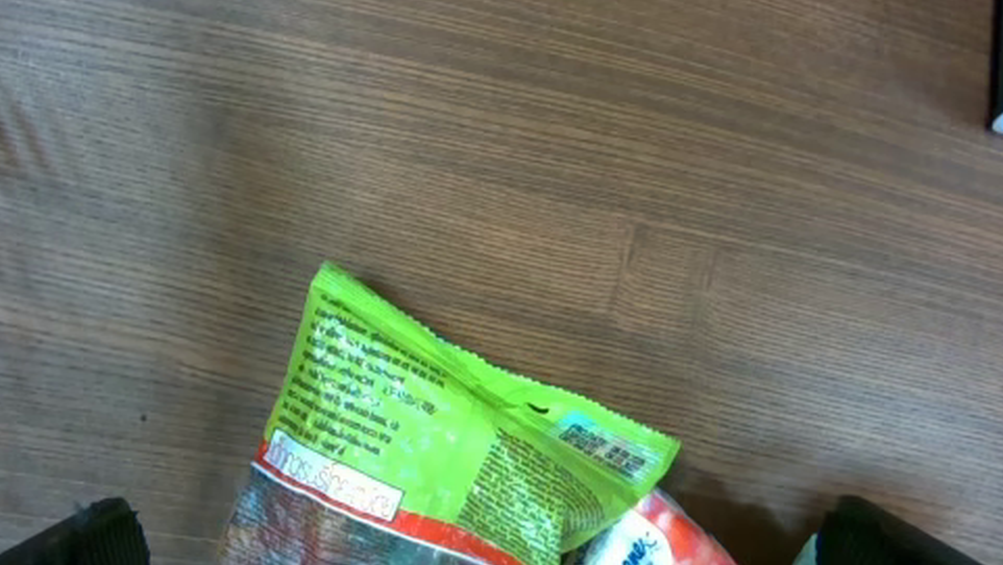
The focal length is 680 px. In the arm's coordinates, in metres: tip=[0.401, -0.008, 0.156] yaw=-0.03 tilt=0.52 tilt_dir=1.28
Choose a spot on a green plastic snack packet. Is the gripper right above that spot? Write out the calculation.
Green plastic snack packet: pixel (445, 470)
Going straight down, the gripper lands at: (423, 413)
Offset right in the image ≈ 0.008 m
Offset up in the image ≈ -0.019 m
Image right, in the arm's axes = (cos(yaw), sin(yaw)) = (cos(-0.03), sin(-0.03)) = (1.000, -0.030)
Image up, in the arm's axes = (-sin(yaw), cos(yaw)) = (0.030, 1.000)
Move = offset right × image right + offset up × image up = 0.008 × (1.000, -0.030) + (-0.019) × (0.030, 1.000) = (0.007, -0.019) m
Target = tip + move = (0.401, -0.008) + (0.007, -0.019) = (0.408, -0.027) m
Length of the move = √(0.007² + (-0.019)²) = 0.02025 m
Lined up (within 0.02 m)? 0.02025 ≥ 0.02, so no
